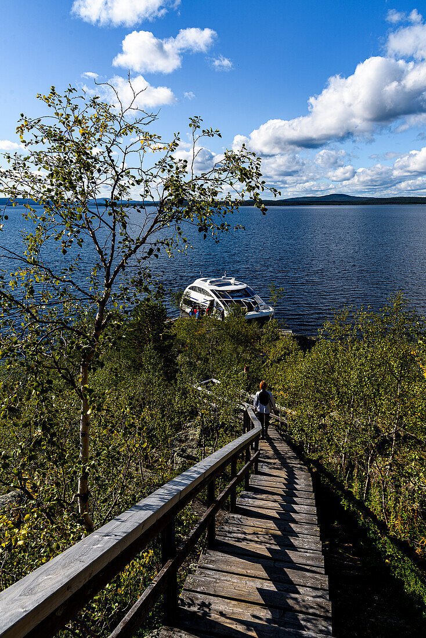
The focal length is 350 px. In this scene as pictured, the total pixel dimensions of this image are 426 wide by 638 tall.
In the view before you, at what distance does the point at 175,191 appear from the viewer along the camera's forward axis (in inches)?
202

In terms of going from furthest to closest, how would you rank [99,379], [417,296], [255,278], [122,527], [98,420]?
1. [255,278]
2. [417,296]
3. [99,379]
4. [98,420]
5. [122,527]

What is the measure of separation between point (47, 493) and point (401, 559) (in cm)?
772

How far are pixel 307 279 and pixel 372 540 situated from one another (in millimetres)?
46463

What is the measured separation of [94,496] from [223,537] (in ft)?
11.9

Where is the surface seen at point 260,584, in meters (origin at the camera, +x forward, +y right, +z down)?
(3.48, 0.48, 2.65)

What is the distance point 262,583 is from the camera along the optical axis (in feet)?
11.5

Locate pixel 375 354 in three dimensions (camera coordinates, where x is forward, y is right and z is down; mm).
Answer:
(10188, 4744, 1040)

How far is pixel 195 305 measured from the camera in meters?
33.3

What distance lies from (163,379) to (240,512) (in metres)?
12.5

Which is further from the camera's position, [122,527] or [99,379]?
[99,379]

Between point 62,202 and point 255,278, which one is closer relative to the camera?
point 62,202

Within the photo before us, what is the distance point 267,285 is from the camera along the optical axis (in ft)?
163

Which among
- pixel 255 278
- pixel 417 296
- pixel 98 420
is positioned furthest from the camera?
pixel 255 278

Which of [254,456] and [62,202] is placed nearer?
[62,202]

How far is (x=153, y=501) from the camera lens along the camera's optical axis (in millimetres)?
2395

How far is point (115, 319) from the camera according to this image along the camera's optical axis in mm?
5234

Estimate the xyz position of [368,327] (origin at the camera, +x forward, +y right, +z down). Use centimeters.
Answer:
(1319, 586, 34)

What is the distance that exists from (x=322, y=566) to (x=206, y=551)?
1.37 m

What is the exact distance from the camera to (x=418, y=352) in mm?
7824

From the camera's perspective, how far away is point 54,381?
49.8 ft

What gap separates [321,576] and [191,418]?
1186cm

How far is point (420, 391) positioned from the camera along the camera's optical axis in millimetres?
8391
